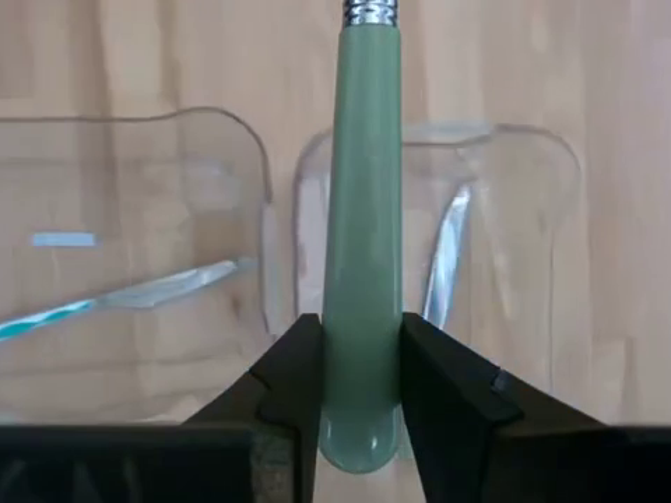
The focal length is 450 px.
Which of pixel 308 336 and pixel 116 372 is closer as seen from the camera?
pixel 308 336

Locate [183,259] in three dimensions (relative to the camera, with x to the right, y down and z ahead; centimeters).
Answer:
(-11.0, 0.6, 32.2)

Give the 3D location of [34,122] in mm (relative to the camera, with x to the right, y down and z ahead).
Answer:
(-206, -89, 298)

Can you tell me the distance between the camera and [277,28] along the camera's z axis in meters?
0.33

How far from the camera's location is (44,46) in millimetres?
297

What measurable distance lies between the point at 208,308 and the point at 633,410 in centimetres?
38.0

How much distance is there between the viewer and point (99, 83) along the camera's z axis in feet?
1.00

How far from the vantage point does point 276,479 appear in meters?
0.05

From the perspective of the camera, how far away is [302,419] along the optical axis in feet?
0.21

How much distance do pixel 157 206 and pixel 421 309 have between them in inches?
8.50

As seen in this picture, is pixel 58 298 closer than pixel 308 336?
No

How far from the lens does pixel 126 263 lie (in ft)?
1.03

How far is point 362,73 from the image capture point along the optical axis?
108mm

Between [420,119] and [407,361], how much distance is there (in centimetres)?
29.8

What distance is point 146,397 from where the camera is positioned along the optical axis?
0.32 metres

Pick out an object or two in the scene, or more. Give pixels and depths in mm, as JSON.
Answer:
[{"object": "pale green handle", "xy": [362, 210], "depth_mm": 107}]

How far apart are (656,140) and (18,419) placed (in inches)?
21.80

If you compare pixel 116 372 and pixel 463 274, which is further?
pixel 463 274
